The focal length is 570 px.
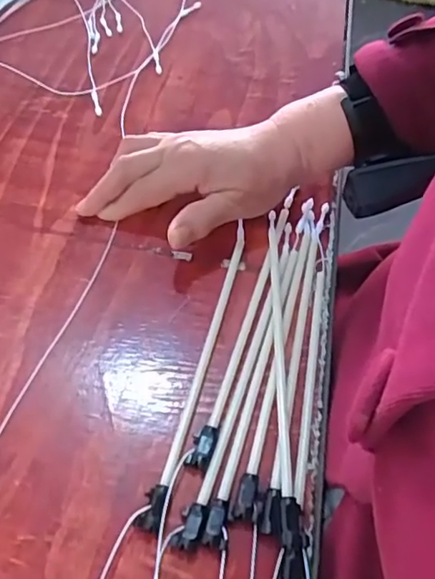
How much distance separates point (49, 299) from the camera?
38.7 cm

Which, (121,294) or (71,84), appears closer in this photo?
(121,294)

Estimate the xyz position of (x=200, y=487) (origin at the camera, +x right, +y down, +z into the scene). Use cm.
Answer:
(-0.9, 10.8, 32.6)

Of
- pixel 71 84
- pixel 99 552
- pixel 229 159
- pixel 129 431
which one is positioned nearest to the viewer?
pixel 99 552

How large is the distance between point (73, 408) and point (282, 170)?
204mm

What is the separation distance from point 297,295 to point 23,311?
0.603ft

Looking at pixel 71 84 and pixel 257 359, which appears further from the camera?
pixel 71 84

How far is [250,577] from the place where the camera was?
0.304 m

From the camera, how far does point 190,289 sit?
39.4 centimetres

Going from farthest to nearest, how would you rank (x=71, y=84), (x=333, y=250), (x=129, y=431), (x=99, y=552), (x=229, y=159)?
1. (x=71, y=84)
2. (x=333, y=250)
3. (x=229, y=159)
4. (x=129, y=431)
5. (x=99, y=552)

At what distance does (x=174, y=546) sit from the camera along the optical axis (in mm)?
309

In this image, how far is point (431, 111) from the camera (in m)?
0.378

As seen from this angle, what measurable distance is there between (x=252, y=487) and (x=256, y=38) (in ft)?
1.413

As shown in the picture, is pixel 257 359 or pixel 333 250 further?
pixel 333 250

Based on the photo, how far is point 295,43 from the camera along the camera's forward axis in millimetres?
551

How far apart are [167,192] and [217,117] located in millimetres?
136

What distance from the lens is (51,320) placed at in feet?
1.239

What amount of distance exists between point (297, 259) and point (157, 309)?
0.351 ft

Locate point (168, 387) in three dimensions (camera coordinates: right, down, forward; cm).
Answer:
(-3.0, 6.0, 35.8)

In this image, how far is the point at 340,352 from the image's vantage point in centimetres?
37.0

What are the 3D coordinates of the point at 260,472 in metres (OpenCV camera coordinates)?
(0.024, 0.100, 0.326)

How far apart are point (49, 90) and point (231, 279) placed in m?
0.252

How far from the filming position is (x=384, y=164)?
1.273ft
